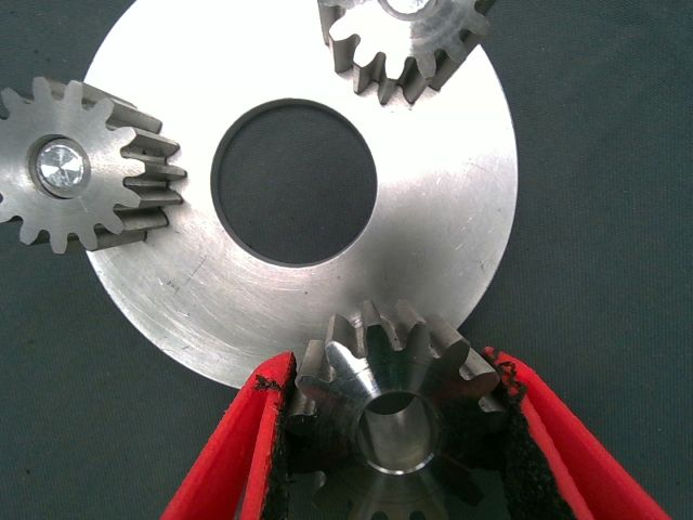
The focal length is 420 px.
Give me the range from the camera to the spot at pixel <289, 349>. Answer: Roughly 13.3 centimeters.
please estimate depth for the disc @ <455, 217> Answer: I'd say 12.9 centimeters.
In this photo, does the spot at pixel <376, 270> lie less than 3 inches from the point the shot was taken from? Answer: no
